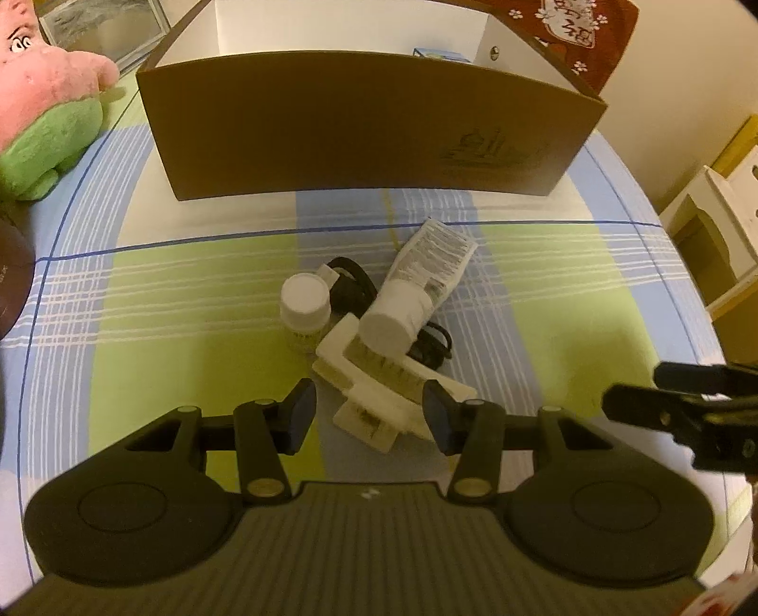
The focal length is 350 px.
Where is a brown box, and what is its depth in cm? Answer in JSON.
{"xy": [320, 107], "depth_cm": 19.6}
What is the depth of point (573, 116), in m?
0.22
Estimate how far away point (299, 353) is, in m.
0.20
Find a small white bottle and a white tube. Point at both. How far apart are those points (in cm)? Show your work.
Small white bottle: at (303, 300), depth ≈ 17.1 cm
White tube: at (427, 268), depth ≈ 21.2 cm
Gap in the image plane ≈ 7.0 cm
Depth gap = 21.2 − 17.1 = 4.1 cm
Straight-line distance = √(gap in the image plane² + depth gap²) = √(7.0² + 4.1²) = 8.1 cm
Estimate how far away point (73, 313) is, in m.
0.19
